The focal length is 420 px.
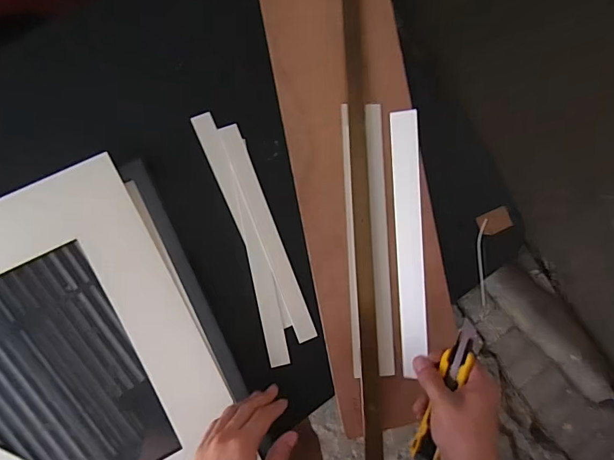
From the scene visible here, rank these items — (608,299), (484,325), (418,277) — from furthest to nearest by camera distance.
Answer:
(608,299) > (484,325) > (418,277)

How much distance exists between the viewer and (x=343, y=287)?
561mm

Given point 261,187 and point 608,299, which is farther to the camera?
point 608,299

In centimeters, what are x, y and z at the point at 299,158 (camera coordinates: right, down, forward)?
(-1.0, -9.5, 56.5)

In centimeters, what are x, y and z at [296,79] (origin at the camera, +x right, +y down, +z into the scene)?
(-1.4, -19.9, 56.2)

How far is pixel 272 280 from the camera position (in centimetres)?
55.1

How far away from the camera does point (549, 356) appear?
1.391 metres

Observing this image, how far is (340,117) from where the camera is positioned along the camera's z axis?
57.1cm

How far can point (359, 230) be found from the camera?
0.563 m

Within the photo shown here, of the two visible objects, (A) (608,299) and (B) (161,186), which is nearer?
(B) (161,186)

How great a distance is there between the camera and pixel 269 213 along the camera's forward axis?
0.555m

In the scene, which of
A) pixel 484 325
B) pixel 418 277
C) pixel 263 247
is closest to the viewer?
pixel 418 277

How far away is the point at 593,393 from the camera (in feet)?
4.524

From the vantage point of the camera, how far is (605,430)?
53.98 inches

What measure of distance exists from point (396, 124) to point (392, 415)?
378 millimetres

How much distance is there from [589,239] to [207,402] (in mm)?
1521

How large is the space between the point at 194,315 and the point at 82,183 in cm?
20.8

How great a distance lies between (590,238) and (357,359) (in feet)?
4.542

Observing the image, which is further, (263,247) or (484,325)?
(484,325)

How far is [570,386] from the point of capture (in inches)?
54.58

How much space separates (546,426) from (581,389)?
0.168 metres

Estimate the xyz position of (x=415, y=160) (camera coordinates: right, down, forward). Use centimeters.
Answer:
(11.4, -7.3, 44.7)

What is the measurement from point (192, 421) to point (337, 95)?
474 millimetres
